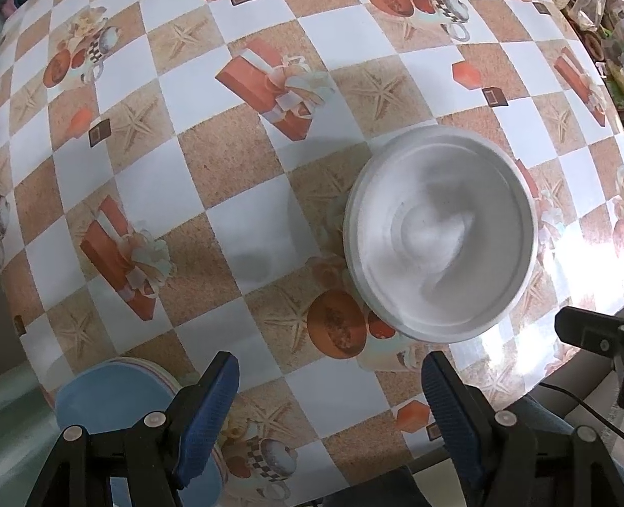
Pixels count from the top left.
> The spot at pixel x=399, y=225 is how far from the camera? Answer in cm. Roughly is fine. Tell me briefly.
Close to 22cm.
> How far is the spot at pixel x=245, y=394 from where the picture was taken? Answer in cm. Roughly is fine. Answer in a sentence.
I'd estimate 23cm.
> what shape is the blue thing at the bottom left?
Round
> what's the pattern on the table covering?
Checks with starfish, gifts and cups
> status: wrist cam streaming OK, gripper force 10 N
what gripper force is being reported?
The gripper force is 10 N.
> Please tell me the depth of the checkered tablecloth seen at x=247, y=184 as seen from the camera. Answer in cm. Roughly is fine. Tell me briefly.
Estimated at 23cm.
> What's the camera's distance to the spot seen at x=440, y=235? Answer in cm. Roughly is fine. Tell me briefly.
Somewhere near 22cm.
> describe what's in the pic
A stack of white disposable-looking bowls sits on a checkered tablecloth, with a round blue item at the lower left and dark gripper fingers at the bottom.
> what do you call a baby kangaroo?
A joey
